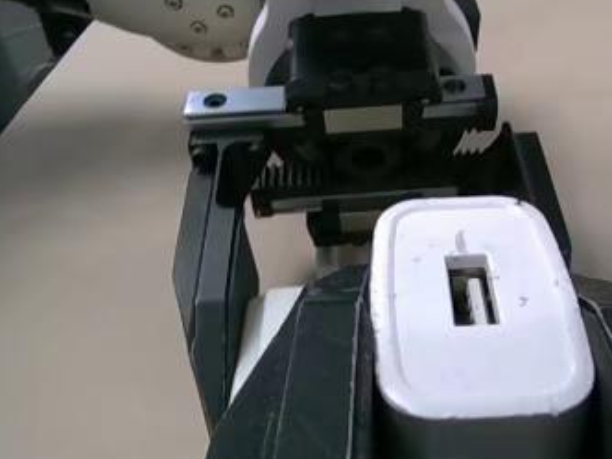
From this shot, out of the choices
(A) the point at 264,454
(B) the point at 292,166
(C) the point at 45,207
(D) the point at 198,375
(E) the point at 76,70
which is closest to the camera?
(A) the point at 264,454

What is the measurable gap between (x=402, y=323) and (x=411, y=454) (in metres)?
0.013

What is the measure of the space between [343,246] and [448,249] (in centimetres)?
11.1

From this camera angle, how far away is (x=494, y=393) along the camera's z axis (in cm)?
6.8

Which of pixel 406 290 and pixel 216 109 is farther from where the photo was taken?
pixel 216 109

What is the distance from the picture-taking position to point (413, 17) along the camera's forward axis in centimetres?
16.3

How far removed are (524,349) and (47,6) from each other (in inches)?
9.34

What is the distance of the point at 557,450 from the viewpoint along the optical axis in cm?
6.8

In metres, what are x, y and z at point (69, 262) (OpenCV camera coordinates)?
(-0.074, 0.010, 0.240)

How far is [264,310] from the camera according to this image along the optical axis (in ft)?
0.496

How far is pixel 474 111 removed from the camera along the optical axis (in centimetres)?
15.8

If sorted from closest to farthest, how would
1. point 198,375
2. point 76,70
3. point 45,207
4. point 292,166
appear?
point 198,375 → point 292,166 → point 45,207 → point 76,70

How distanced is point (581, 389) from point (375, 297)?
0.078 feet

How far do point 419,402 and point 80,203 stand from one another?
8.75 inches

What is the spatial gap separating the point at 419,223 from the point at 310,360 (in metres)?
0.027

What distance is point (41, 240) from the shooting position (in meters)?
0.253

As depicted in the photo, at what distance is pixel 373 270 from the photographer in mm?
84

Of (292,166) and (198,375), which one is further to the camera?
(292,166)

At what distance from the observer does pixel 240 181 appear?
0.165 metres

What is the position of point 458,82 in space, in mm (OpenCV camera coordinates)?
(35, -34, 163)

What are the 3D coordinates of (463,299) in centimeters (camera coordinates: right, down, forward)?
(1.8, 0.8, 8.1)

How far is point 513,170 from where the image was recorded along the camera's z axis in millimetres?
161
